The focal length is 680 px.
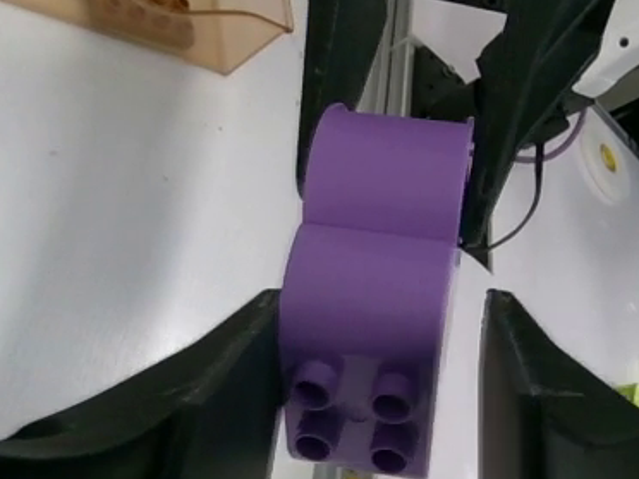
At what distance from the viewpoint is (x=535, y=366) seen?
0.305ft

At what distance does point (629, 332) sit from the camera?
0.768 m

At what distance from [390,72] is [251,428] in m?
0.527

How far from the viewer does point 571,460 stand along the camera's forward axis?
6.1 centimetres

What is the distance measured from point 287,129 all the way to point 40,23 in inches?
6.68

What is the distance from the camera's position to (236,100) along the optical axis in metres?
0.458

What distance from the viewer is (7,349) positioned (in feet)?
1.008

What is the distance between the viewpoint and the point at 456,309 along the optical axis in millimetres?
536

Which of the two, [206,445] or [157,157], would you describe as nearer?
[206,445]

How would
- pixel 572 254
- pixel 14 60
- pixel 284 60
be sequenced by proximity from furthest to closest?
1. pixel 572 254
2. pixel 284 60
3. pixel 14 60

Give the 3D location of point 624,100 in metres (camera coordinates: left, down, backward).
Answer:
(-1.543, -0.706, -3.265)

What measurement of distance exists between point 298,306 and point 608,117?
3.235 ft

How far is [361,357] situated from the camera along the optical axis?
12.8cm

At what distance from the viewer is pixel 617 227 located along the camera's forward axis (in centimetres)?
85.3

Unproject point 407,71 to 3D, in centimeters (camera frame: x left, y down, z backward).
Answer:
(-8.2, -15.4, -61.3)

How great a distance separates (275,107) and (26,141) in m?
0.182

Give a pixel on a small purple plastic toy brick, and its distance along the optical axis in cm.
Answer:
(366,282), 12.7 cm

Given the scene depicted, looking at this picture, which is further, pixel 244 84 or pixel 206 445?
pixel 244 84
